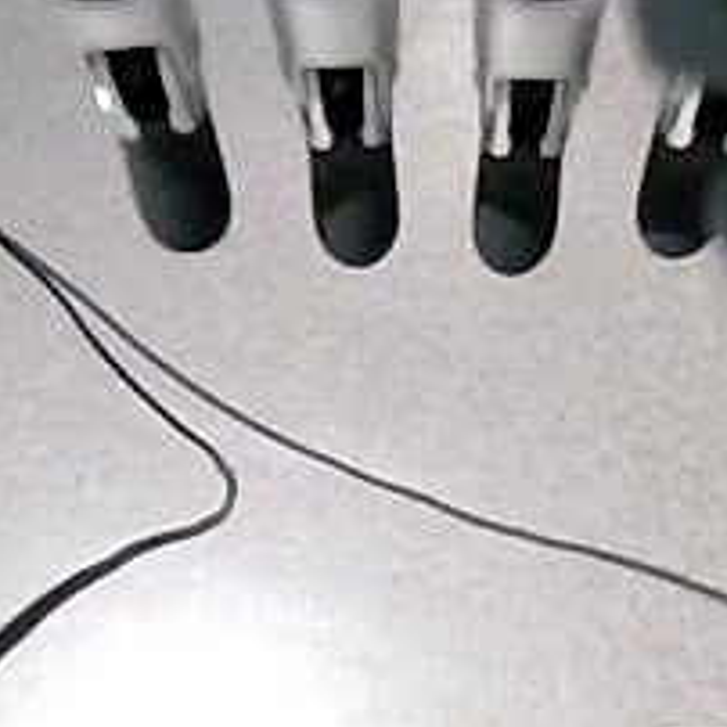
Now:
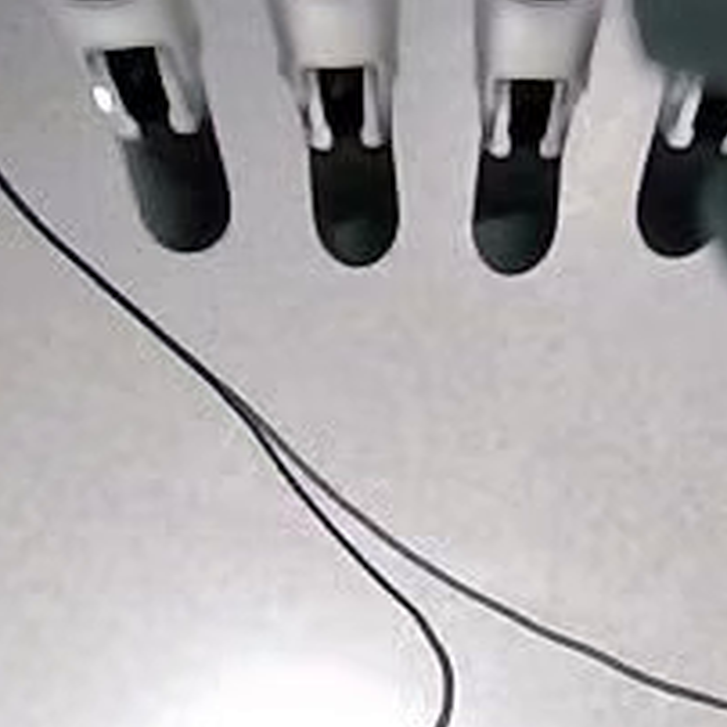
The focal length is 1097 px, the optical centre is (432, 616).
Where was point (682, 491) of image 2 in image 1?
[478, 379]
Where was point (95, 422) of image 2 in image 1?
out of view
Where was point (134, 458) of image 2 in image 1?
out of view
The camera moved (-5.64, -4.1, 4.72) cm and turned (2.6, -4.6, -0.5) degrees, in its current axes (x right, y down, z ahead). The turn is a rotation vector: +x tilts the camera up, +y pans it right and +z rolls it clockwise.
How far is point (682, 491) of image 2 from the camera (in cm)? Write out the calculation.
In image 1: (478, 379)
Lens distortion: small
Without the rotation = (478, 379) rotated by (-2.6, 4.6, 0.5) degrees = (568, 430)
Disparity in x = 568 − 682 = -114 px
Pixels from centre = 568 − 432 = 136 px
Depth = (focal length × move right − pixels from centre × move ahead) / disparity = (1097 × (-5.64) − 136 × 4.72) / (-114) = (-6187.08 − 641.92) / (-114) = -6829 / (-114) = 59.9 cm
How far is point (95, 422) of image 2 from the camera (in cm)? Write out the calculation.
In image 1: out of view, so can't triangulate
Depth ≈ 68.2 cm
